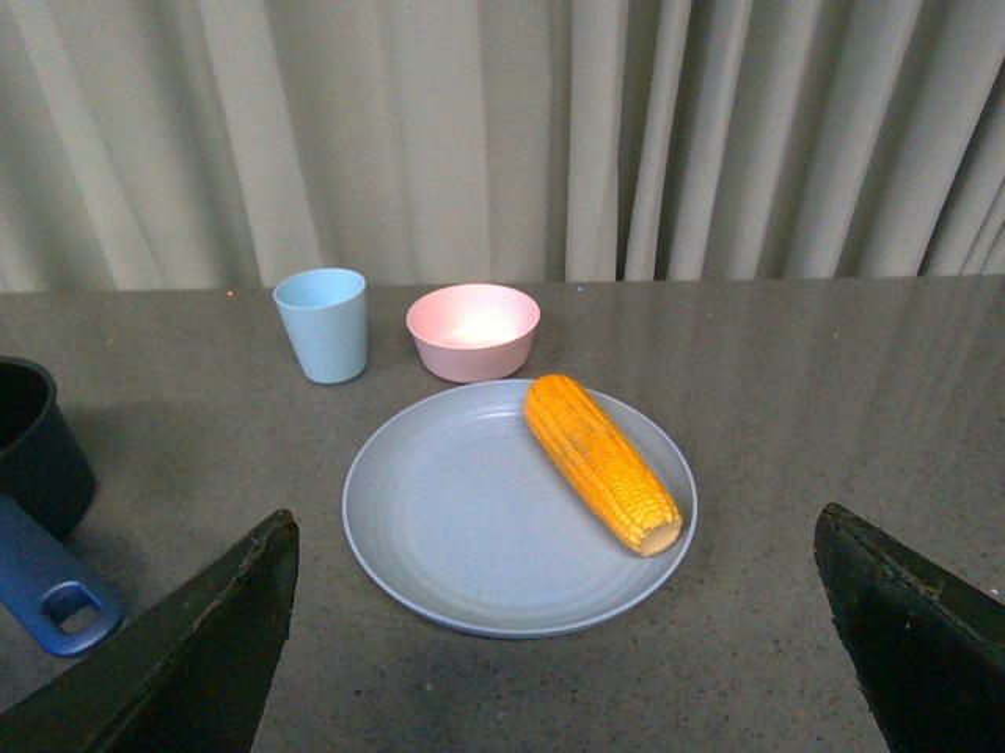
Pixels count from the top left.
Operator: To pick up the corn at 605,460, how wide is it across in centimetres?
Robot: Approx. 5 cm
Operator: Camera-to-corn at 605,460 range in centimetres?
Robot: Approx. 39 cm
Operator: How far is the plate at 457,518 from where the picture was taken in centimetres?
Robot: Approx. 41 cm
